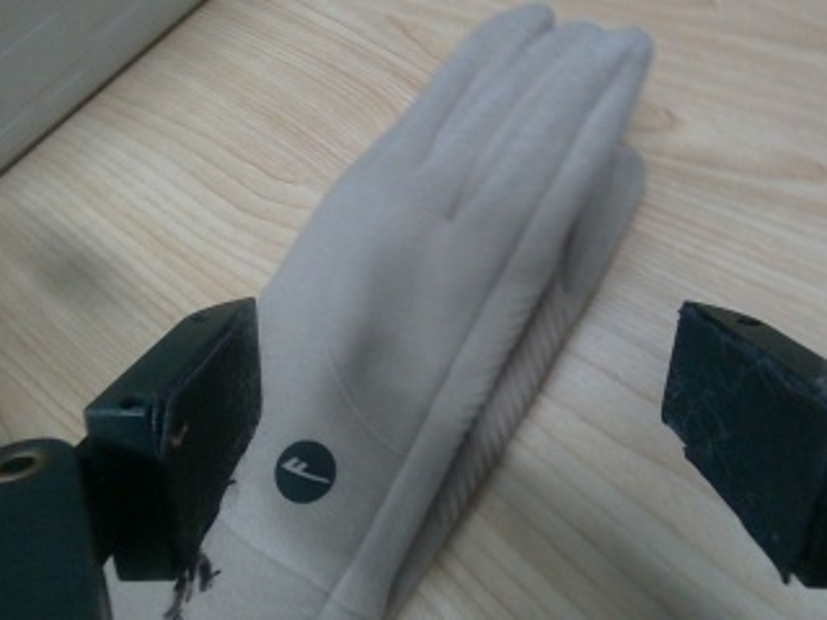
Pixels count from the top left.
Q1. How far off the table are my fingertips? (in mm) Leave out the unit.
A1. 59

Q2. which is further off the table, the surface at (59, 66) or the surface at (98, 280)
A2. surface at (59, 66)

